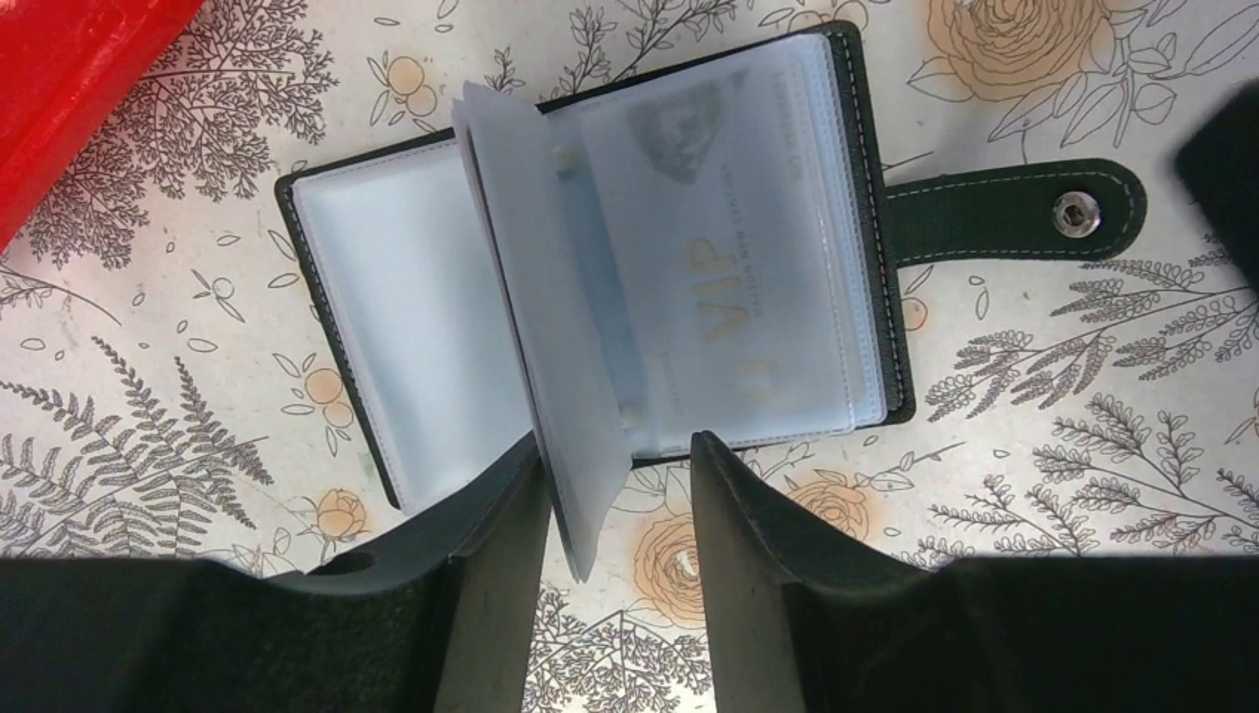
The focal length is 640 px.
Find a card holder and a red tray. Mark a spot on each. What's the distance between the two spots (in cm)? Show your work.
Card holder: pixel (456, 382), depth ~ 18.1 cm
Red tray: pixel (80, 45), depth ~ 14.2 cm
Offset in the image plane ~ 10.6 cm
Depth offset = 18.1 - 14.2 = 3.9 cm
Total distance = sqrt(offset in the image plane**2 + depth offset**2) = sqrt(10.6**2 + 3.9**2) = 11.3 cm
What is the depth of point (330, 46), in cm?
17.0
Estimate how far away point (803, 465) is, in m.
0.185
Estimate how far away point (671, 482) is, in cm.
19.1
